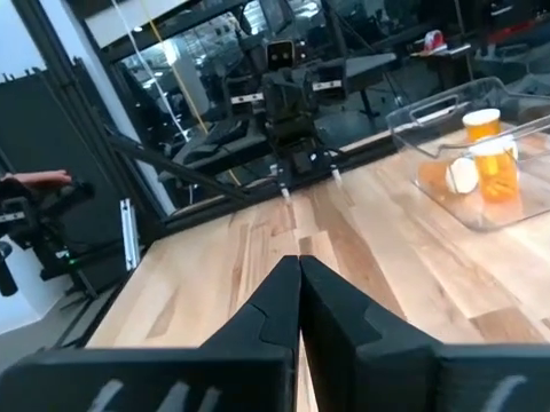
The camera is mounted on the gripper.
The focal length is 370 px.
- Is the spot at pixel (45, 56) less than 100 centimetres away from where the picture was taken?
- yes
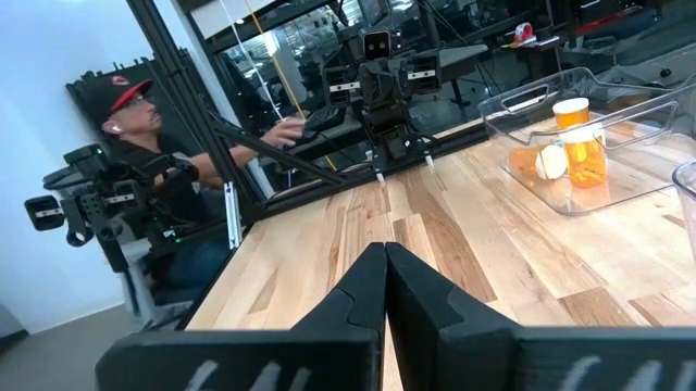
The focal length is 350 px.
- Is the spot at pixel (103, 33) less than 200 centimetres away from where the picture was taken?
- no
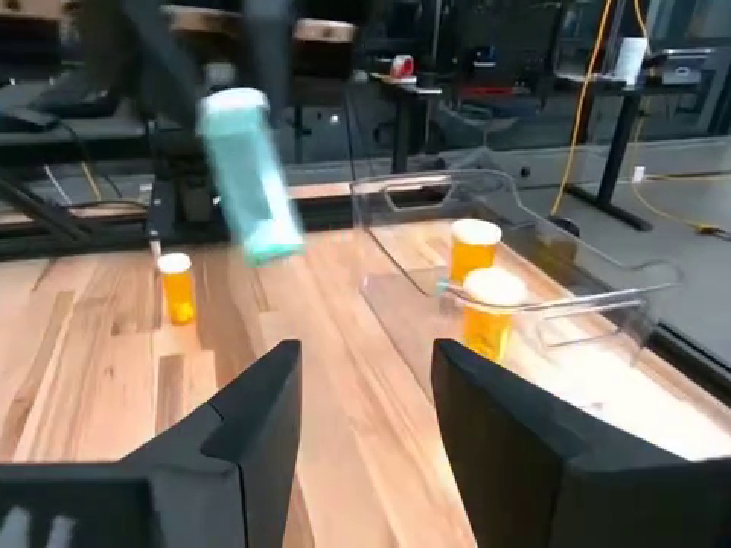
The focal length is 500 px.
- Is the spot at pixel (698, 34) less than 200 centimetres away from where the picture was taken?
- no
